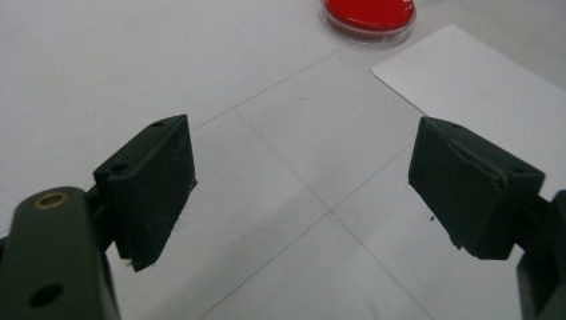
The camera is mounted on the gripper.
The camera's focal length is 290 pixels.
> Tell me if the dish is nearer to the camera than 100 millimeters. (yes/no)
No.
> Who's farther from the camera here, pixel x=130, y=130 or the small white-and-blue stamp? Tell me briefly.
This image doesn't seem to have a small white-and-blue stamp in it.
